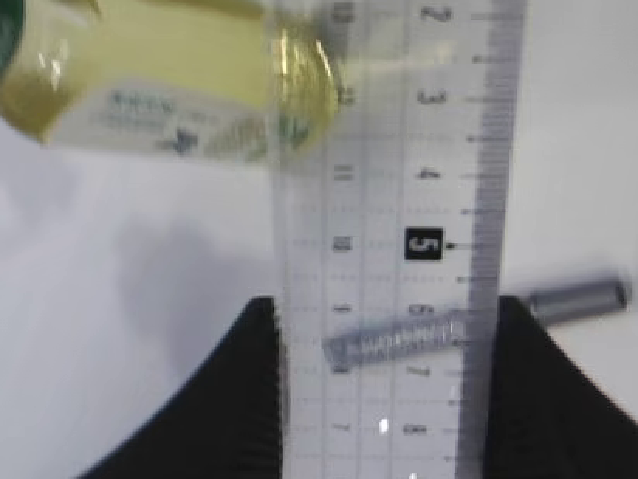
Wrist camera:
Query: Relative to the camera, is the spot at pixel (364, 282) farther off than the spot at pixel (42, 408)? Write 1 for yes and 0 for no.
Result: 0
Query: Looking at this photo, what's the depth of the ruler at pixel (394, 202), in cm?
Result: 9.4
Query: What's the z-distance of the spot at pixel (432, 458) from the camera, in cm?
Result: 11.3
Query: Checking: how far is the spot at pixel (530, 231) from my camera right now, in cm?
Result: 29.1
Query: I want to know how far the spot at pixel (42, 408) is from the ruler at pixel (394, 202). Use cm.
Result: 43.0
